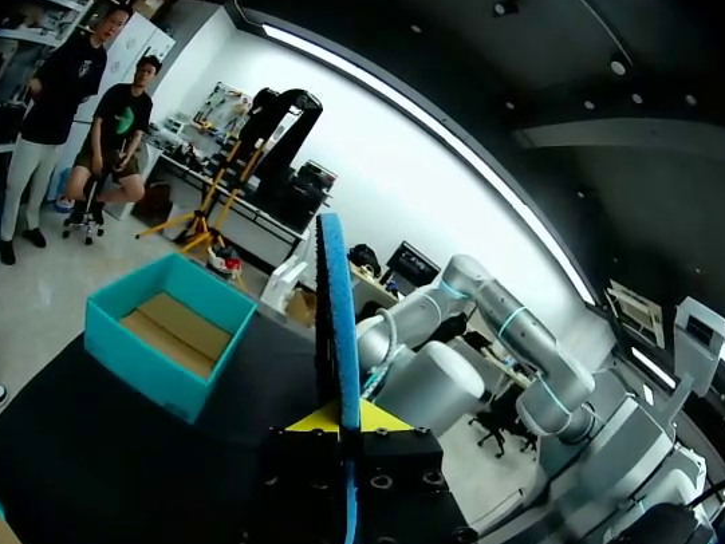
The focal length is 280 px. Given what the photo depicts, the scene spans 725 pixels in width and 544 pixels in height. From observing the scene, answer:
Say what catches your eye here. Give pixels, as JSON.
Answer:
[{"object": "insole", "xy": [338, 312]}]

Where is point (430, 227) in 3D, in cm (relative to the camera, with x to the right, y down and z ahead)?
(82.4, -54.7, 332.8)

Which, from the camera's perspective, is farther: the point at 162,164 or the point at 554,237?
the point at 554,237

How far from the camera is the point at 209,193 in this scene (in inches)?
91.70

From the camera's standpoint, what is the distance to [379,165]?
3076mm

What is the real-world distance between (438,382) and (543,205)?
360.9cm

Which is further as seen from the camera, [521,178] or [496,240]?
[496,240]

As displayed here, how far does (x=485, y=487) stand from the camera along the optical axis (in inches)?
75.68

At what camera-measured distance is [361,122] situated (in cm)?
292.3

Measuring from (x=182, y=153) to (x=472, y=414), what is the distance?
4722 millimetres

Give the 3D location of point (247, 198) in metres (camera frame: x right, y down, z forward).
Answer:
(-1.128, -0.737, 2.575)

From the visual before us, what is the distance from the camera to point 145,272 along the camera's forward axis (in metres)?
0.544

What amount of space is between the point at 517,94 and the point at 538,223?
62.13 inches

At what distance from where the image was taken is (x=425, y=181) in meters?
3.183

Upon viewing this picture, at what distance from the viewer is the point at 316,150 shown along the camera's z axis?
2.945m

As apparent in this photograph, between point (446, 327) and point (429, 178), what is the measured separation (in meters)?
1.777

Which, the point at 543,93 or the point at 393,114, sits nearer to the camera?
the point at 543,93

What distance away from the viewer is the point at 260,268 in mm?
3263
